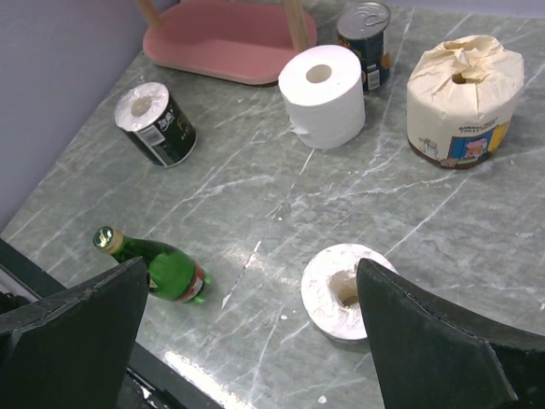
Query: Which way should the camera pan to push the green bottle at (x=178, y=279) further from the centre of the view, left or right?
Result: Right.
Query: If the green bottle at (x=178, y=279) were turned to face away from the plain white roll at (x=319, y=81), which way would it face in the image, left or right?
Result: Left.
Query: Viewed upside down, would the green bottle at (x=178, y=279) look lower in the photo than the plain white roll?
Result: No.
